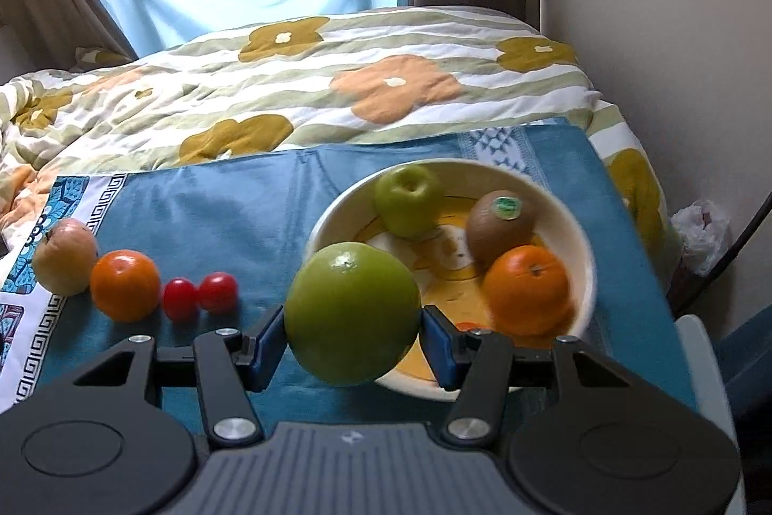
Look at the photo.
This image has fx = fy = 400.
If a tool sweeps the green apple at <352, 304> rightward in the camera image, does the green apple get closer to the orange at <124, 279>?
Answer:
no
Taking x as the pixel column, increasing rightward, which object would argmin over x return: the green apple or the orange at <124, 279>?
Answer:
the orange
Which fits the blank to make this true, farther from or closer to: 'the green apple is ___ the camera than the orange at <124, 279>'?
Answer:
closer to
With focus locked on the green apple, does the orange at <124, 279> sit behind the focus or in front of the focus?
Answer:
behind the focus
